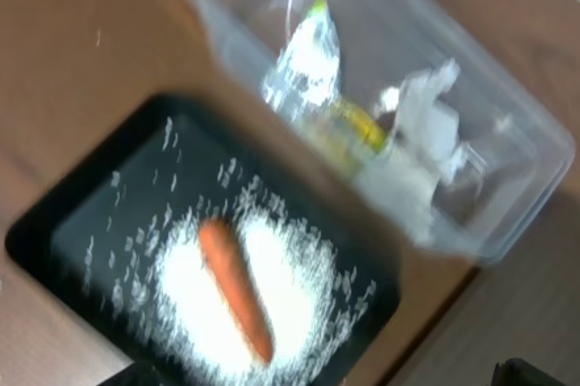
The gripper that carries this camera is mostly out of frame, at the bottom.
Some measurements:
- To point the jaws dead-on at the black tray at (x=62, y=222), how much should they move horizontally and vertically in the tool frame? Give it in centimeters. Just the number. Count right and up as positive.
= (-21.9, -7.7)
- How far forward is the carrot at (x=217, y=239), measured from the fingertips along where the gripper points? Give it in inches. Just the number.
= 9.5
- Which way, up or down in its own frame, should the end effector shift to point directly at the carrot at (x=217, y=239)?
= down
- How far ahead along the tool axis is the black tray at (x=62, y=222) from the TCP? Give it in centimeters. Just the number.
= 25.1
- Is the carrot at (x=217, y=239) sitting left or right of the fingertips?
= left
